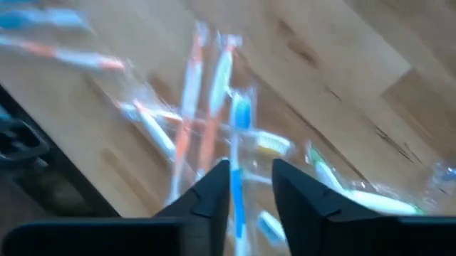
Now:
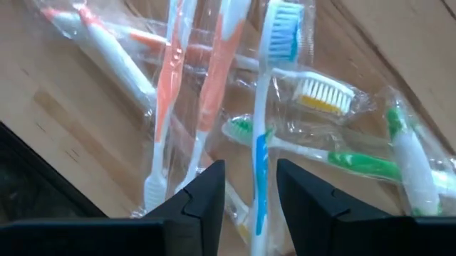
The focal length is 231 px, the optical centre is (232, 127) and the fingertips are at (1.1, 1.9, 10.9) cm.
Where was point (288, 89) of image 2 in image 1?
[249, 142]
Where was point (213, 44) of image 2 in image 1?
[206, 118]
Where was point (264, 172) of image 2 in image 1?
[240, 195]
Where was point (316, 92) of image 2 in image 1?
[266, 143]
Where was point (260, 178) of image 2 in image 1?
[237, 200]
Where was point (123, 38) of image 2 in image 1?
[157, 117]
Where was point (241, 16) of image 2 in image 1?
[220, 102]
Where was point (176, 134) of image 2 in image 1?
[186, 172]
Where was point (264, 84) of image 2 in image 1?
[233, 139]
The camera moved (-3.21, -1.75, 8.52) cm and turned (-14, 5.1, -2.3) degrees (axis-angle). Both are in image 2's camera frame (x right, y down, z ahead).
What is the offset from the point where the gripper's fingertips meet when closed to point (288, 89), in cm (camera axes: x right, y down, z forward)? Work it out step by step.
Same point in image 1: (249, 142)
Lens distortion: small
Without the rotation = (249, 142) rotated by (14, -5.1, 2.3) degrees = (229, 85)
Shift in x = 229 - 288 = -59 px
Pixels from centre = 229 - 232 = -3 px
Depth = (focal length * move right - pixels from centre * move ahead) / shift = (231 * (-3.21) - (-3) * 8.52) / (-59) = (-741.51 - (-25.56)) / (-59) = -715.95 / (-59) = 12.1 cm
Right of the camera = (x - centre x) * depth / focal length = (288 - 232) * 12.1 / 231 = 2.9 cm
Down from the camera = (y - centre y) * depth / focal length = (89 - 127) * 12.1 / 231 = -2.0 cm
From the fingertips = (right, down, depth) - fingertips = (2.9, -2.0, 12.1) - (1.1, 1.9, 10.9) = (1.8, -3.9, 1.2) cm
Between the fingers? no
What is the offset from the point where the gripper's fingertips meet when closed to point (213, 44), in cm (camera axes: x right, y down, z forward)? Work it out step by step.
Same point in image 1: (206, 118)
Lens distortion: small
Without the rotation = (206, 118) rotated by (14, -5.1, 2.3) degrees = (185, 58)
Shift in x = 185 - 213 = -28 px
Pixels from centre = 185 - 232 = -47 px
Depth = (focal length * move right - pixels from centre * move ahead) / shift = (231 * (-3.21) - (-47) * 8.52) / (-28) = (-741.51 - (-400.44)) / (-28) = -341.07 / (-28) = 12.2 cm
Right of the camera = (x - centre x) * depth / focal length = (213 - 232) * 12.2 / 231 = -1.0 cm
Down from the camera = (y - centre y) * depth / focal length = (44 - 127) * 12.2 / 231 = -4.4 cm
From the fingertips = (right, down, depth) - fingertips = (-1.0, -4.4, 12.2) - (1.1, 1.9, 10.9) = (-2.1, -6.3, 1.3) cm
Between the fingers? no
